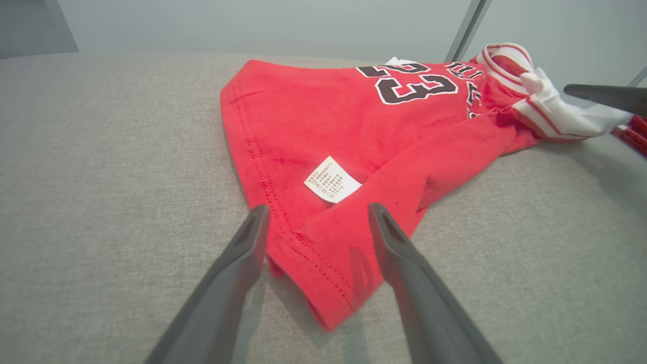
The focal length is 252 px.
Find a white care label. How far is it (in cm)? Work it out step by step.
Position in the image: (331, 179)
Opposite edges: (319, 197), (344, 170)
Size in pixels = sqrt((344 - 319)**2 + (197 - 170)**2) = 37 px
Real size ~ 2.5 cm
Distance from the camera = focal length * real size / size in pixels = 252 * 2.5 / 37 = 17.0 cm
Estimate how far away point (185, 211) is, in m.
0.146
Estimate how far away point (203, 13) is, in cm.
54.1
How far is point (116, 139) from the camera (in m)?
0.177
